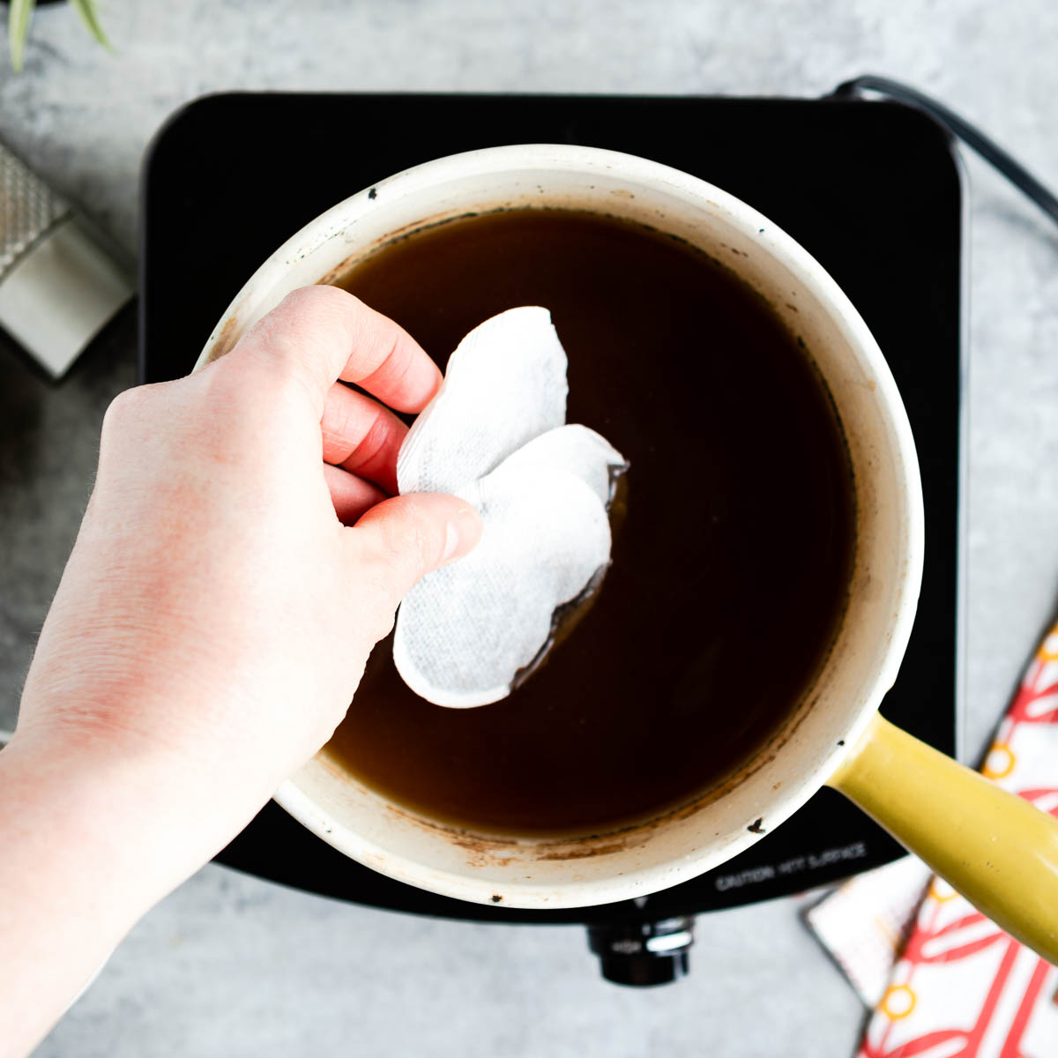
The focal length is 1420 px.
The range from the camera to the induction cooktop @ column 730, row 144 is 398 millimeters.
From the lens, the point at column 130, row 848 is about 279 millimeters away.
The point at column 218, row 15 has a depth from the camera of 470 millimeters.
